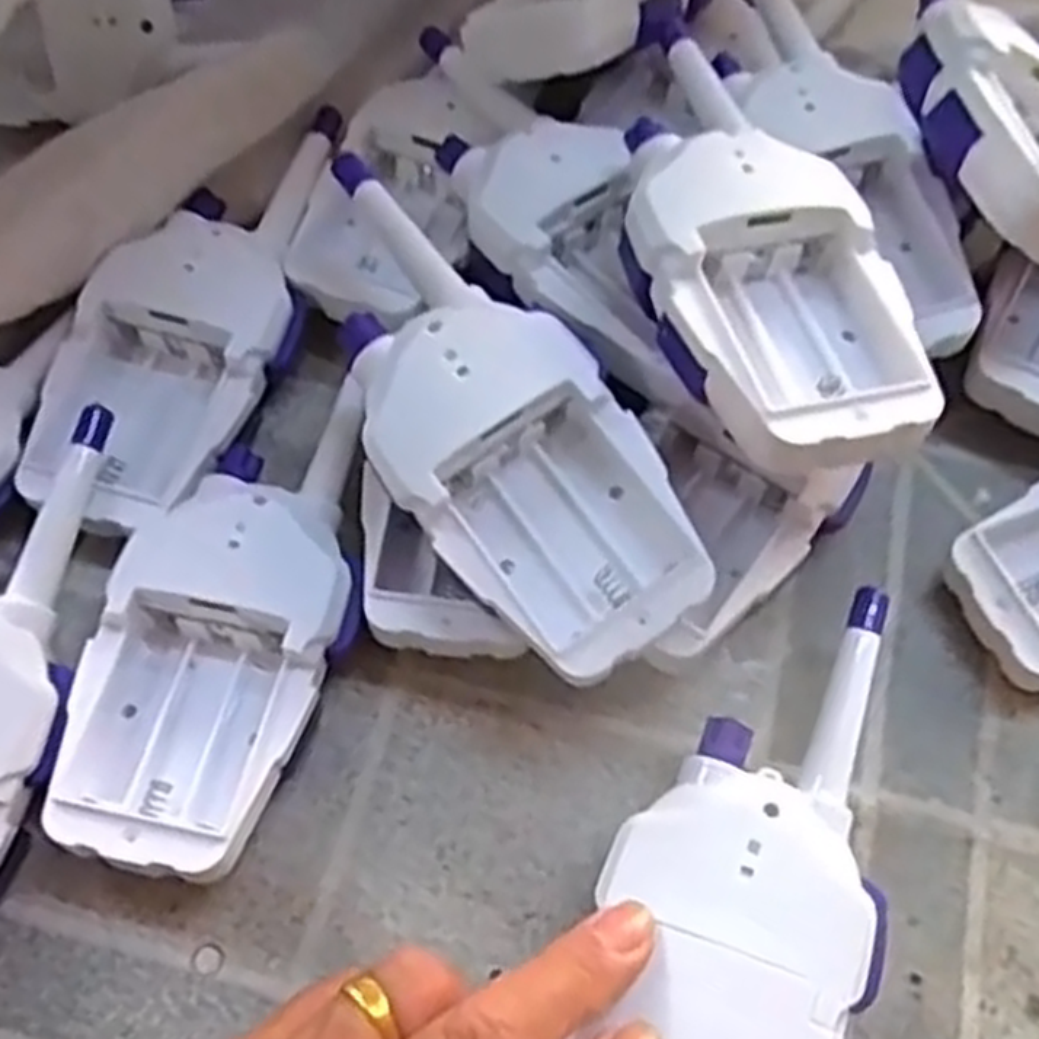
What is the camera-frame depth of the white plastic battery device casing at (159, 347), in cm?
34.6
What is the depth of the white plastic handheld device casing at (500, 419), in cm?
29.3
